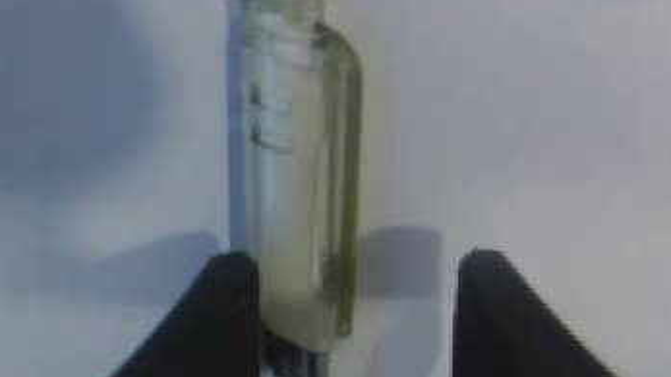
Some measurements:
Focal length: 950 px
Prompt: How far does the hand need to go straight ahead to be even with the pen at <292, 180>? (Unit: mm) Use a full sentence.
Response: Along the tool axis, the pen at <292, 180> sits beyond the tool tip by 7 millimetres.

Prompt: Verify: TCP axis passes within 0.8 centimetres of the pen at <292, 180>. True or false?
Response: false

